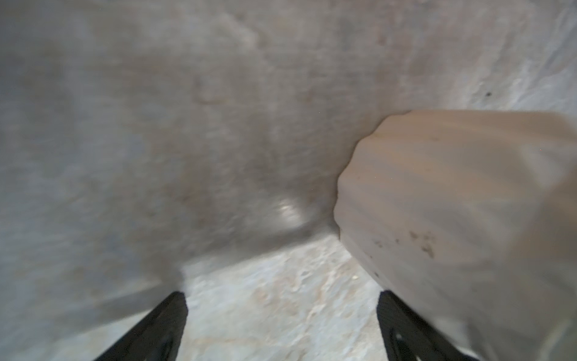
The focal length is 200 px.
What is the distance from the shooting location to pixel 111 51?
66 mm

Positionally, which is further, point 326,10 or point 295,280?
point 295,280

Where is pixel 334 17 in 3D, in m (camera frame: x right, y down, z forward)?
(0.019, -0.065, 0.088)

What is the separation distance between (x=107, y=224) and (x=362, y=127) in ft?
0.402

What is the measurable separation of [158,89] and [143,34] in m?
0.016

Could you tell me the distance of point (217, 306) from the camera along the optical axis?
10.8 cm

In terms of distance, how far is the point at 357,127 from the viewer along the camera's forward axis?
107mm

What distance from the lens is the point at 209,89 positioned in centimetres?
7.9

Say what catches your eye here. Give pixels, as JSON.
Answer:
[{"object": "pot", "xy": [453, 193]}]

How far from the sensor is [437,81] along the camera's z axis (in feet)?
0.384

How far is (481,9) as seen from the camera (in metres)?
0.114

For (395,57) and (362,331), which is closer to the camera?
(395,57)

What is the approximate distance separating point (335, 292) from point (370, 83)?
0.399 feet

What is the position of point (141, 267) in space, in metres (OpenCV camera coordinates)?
(-0.065, 0.036, 0.088)

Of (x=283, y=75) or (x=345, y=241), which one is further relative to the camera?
(x=345, y=241)

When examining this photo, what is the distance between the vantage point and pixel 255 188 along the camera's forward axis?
9.7 centimetres

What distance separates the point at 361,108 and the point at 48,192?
0.435ft

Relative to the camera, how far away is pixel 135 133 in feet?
0.243
